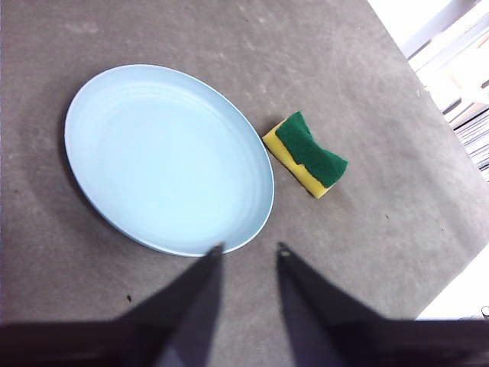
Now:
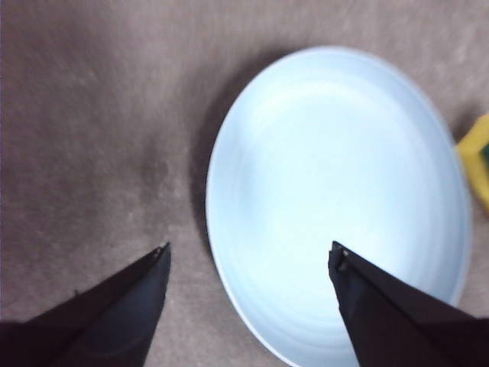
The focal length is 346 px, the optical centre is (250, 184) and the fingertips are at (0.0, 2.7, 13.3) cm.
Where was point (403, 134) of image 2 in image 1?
[221, 124]
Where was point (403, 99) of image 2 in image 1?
[216, 102]
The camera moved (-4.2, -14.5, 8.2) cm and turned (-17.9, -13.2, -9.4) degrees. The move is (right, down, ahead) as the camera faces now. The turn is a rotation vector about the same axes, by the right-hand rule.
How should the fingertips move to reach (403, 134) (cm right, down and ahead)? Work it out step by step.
Match in image 1: (221, 124)
Lens distortion: small
With the camera's turn undone = (221, 124) rotated by (17.9, 13.2, 9.4) degrees = (324, 3)
Shift in y = 3 - 134 = -131 px
Pixels from centre = 3 - 184 = -181 px
Depth = (focal length · move down - pixels from centre · move ahead) / shift = (346 · (-14.5) - (-181) · 8.2) / (-131) = (-5017 - (-1484.2)) / (-131) = -3532.8 / (-131) = 27.0 cm
Right of the camera = (x - centre x) · depth / focal length = (403 - 250) · 27.0 / 346 = 11.9 cm
Down from the camera = (y - centre y) · depth / focal length = (134 - 184) · 27.0 / 346 = -3.9 cm
Offset = (right, down, depth) - fingertips = (11.9, -3.9, 27.0) - (0.0, 2.7, 13.3) = (11.9, -6.6, 13.7) cm
Between the fingers? no
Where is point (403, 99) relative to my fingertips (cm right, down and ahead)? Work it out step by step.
Match in image 1: (216, 102)
Lens distortion: small
With the camera's turn undone = (216, 102) rotated by (17.9, 13.2, 9.4) degrees = (323, -26)
Shift in y = -26 - 99 = -125 px
Pixels from centre = -26 - 184 = -210 px
Depth = (focal length · move down - pixels from centre · move ahead) / shift = (346 · (-14.5) - (-210) · 8.2) / (-125) = (-5017 - (-1722)) / (-125) = -3295 / (-125) = 26.4 cm
Right of the camera = (x - centre x) · depth / focal length = (403 - 250) · 26.4 / 346 = 11.7 cm
Down from the camera = (y - centre y) · depth / focal length = (99 - 184) · 26.4 / 346 = -6.5 cm
Offset = (right, down, depth) - fingertips = (11.7, -6.5, 26.4) - (0.0, 2.7, 13.3) = (11.7, -9.2, 13.1) cm
Between the fingers? no
